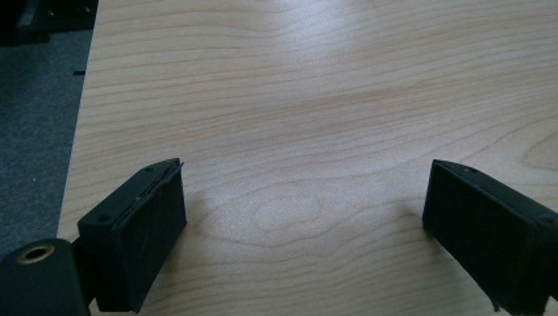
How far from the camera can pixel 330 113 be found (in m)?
0.122

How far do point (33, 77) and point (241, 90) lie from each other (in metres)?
1.228

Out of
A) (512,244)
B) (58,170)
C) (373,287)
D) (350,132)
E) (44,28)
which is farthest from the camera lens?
(44,28)

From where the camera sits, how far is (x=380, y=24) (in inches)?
5.82

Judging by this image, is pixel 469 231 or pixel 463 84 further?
pixel 463 84

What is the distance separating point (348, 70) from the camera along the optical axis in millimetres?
133

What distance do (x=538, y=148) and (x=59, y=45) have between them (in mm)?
1384

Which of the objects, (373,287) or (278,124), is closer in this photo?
(373,287)

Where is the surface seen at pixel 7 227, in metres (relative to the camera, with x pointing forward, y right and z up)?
(0.752, -0.720, -0.182)

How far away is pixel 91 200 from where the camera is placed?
10.4 centimetres

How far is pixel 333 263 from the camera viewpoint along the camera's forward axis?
0.094 m

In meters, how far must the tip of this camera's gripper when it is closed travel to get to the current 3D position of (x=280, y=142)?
0.016

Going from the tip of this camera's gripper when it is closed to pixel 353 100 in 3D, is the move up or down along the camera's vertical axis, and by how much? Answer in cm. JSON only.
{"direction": "up", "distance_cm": 3.3}

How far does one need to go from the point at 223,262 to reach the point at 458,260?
0.070 meters

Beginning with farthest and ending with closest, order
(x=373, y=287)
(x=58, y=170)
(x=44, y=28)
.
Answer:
(x=44, y=28), (x=58, y=170), (x=373, y=287)

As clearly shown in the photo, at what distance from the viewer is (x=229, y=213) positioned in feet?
0.335

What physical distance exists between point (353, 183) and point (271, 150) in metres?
0.034

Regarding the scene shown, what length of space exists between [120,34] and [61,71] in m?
1.126

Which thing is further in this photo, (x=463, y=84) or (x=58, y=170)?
(x=58, y=170)

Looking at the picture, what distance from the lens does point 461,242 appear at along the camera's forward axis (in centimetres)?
7.5

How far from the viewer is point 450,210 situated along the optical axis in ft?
0.256

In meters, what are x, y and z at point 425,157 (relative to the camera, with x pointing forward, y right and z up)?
(0.112, 0.058, 0.000)

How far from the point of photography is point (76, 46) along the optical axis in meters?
1.055

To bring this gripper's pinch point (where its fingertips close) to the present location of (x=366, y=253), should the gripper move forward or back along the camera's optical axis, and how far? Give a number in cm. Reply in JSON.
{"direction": "back", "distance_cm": 1.8}

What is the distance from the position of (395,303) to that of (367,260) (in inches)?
0.58

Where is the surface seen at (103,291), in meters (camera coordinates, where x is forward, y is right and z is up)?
(0.063, -0.039, -0.030)

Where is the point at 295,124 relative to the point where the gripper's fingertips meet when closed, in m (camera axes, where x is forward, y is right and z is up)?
(0.006, -0.003, 0.022)
